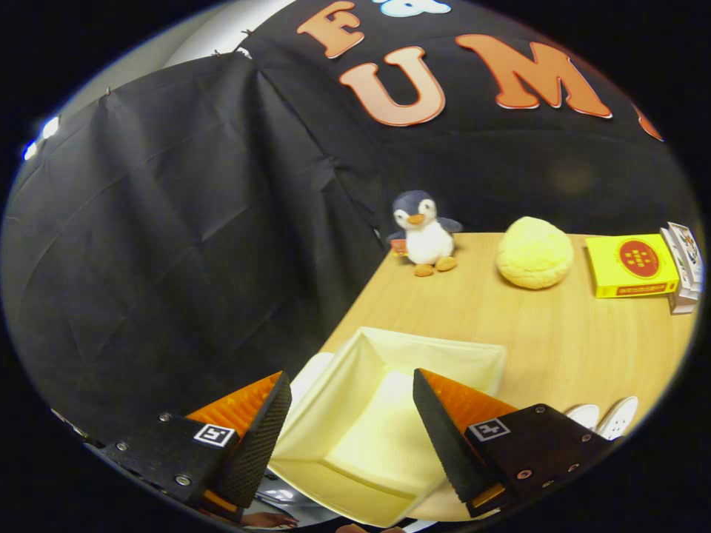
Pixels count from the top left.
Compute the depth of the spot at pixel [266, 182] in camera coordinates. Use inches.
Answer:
It's roughly 31.0 in from the lens.
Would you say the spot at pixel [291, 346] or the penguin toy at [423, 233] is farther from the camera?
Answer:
The spot at pixel [291, 346] is further.
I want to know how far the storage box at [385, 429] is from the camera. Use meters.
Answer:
Approximately 0.297 m.
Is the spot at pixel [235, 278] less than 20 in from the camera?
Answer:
No
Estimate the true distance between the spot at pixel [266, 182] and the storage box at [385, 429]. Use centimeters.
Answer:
Roughly 88.7 cm in a straight line.
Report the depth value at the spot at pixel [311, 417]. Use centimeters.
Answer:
It's roughly 24.2 cm from the lens.
